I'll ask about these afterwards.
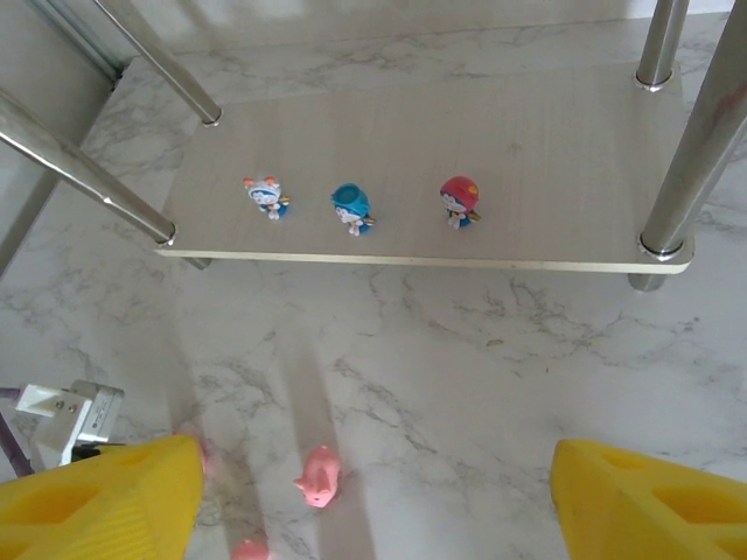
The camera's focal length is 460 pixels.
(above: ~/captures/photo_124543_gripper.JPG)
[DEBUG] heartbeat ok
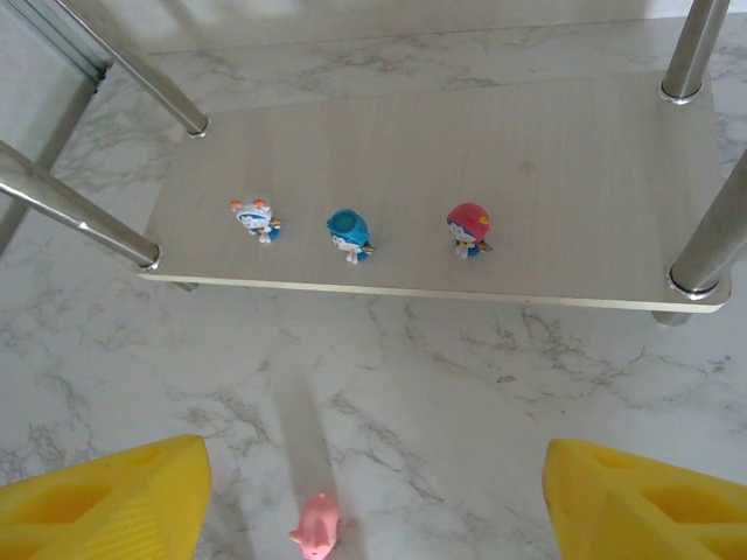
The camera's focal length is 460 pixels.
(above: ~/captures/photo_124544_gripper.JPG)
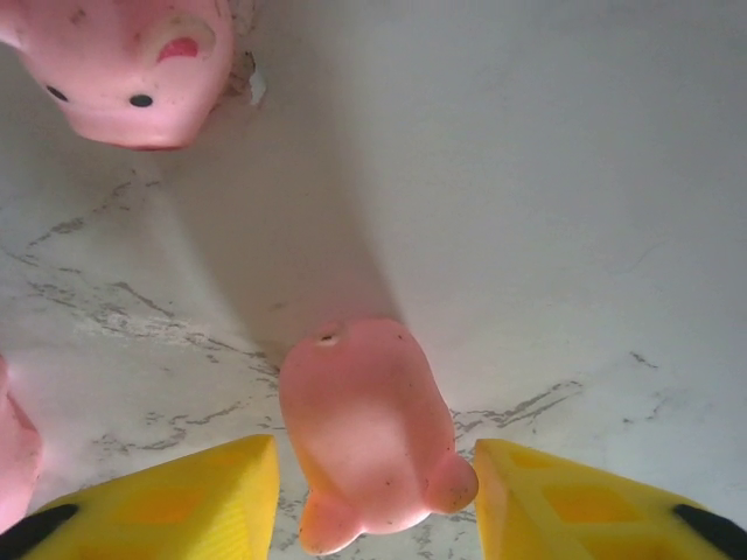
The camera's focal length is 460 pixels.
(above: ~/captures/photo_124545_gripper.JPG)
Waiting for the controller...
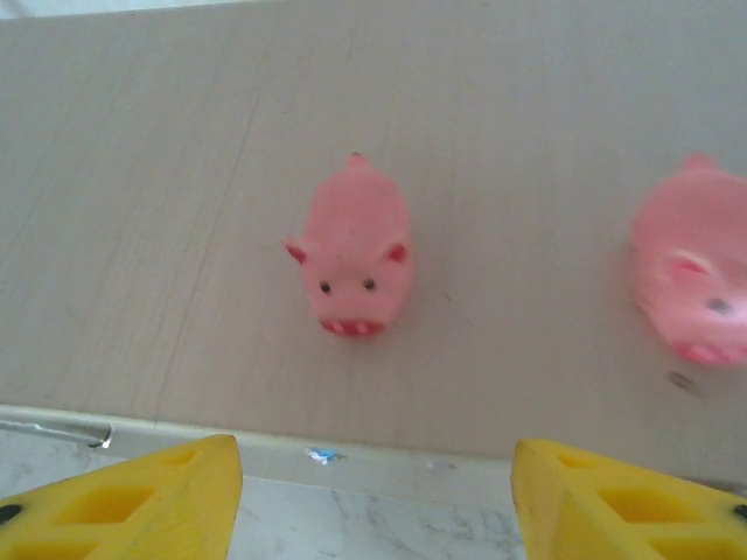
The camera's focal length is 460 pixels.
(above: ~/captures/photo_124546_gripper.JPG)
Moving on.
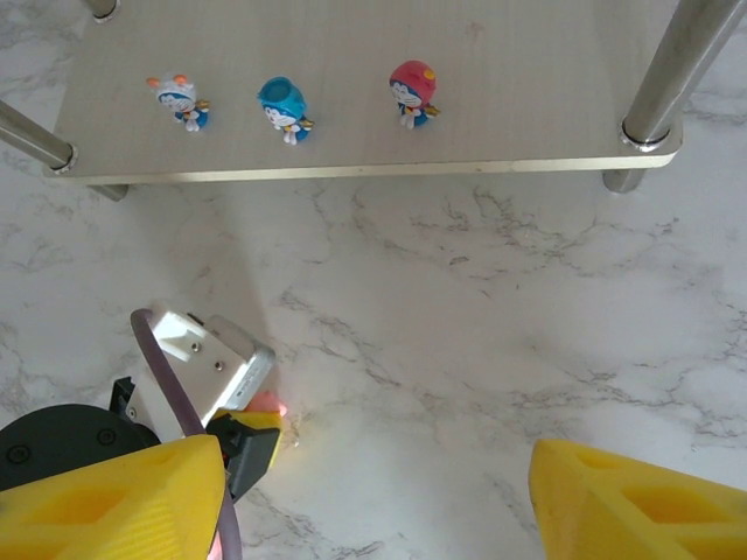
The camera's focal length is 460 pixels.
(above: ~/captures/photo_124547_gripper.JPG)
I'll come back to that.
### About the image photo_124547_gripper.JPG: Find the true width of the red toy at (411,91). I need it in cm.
2.8 centimeters

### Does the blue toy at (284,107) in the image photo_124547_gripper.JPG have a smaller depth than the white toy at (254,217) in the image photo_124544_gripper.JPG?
yes

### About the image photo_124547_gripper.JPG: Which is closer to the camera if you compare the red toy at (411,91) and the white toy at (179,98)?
the red toy

